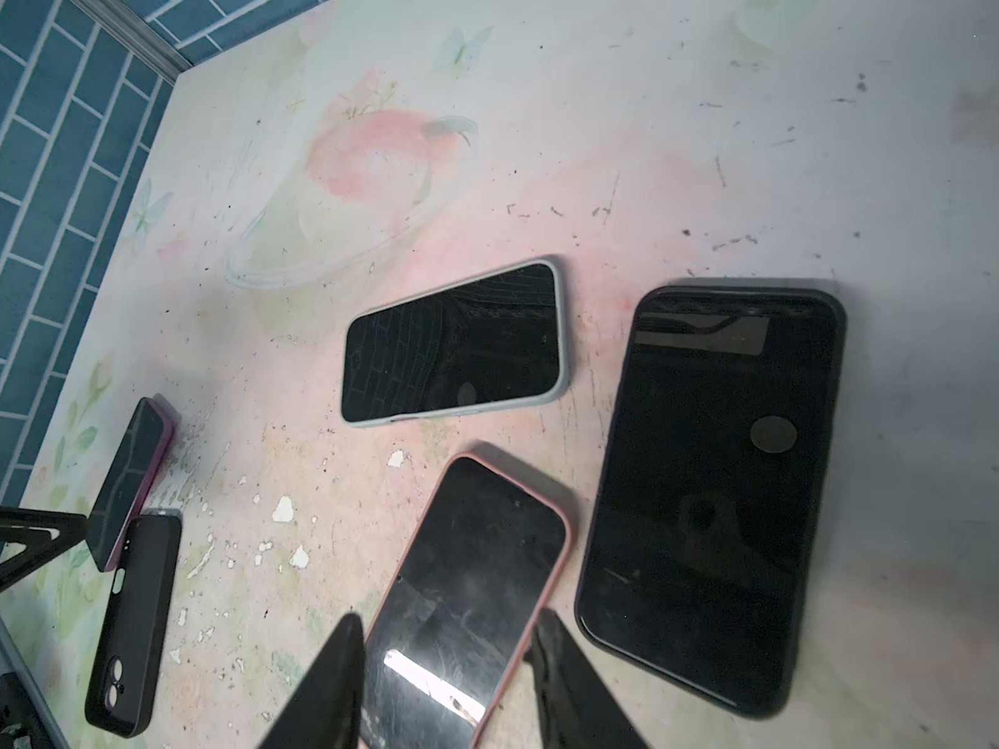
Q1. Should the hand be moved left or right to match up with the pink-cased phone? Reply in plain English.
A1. For alignment with the pink-cased phone, the direction of travel is right.

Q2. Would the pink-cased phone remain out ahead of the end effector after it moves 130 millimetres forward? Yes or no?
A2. No.

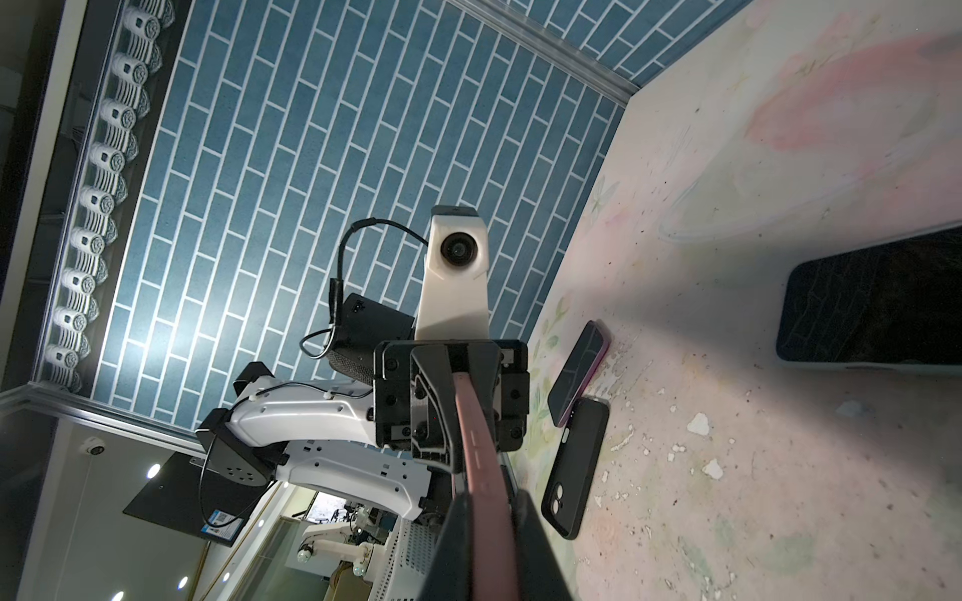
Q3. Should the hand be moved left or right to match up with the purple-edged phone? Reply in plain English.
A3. For alignment with the purple-edged phone, the direction of travel is right.

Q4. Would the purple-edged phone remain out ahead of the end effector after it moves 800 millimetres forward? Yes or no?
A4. No.

